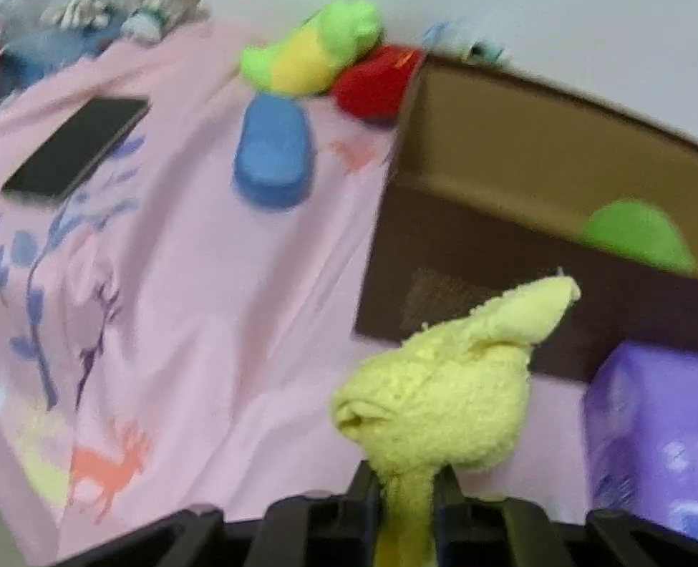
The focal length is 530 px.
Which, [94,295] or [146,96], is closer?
[94,295]

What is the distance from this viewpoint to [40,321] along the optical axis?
0.349 m

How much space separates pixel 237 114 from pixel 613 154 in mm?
351

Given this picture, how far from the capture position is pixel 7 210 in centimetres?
38.7

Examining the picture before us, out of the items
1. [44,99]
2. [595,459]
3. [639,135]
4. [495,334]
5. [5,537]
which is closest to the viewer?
[495,334]

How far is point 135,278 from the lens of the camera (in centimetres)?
33.7

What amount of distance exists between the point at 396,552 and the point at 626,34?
26.39 inches

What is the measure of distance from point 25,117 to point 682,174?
63.8cm

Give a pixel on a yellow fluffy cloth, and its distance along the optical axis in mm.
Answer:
(443,397), 132 mm

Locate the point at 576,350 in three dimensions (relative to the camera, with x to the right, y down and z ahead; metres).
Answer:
(0.125, 0.036, 0.275)

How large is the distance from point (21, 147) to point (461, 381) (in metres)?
0.494

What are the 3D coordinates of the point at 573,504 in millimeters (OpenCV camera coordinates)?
(116, 114, 243)

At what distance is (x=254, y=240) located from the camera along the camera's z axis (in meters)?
0.386

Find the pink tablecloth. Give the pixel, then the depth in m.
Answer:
(171, 297), 0.337 m

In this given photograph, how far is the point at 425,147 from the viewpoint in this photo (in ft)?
1.442

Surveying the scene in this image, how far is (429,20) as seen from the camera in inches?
24.68

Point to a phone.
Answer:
(78, 147)

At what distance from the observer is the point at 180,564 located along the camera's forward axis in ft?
0.237

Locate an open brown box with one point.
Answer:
[543, 211]

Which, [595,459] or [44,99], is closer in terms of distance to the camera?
[595,459]

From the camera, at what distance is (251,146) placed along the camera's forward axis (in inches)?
16.38
